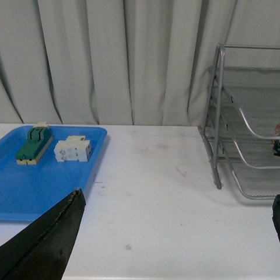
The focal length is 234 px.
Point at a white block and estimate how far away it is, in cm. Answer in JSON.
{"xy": [72, 149], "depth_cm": 56.0}
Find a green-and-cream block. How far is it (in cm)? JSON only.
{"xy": [33, 144], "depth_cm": 58.5}
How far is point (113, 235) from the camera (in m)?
0.397
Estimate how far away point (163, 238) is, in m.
0.393
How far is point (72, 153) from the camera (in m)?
0.565
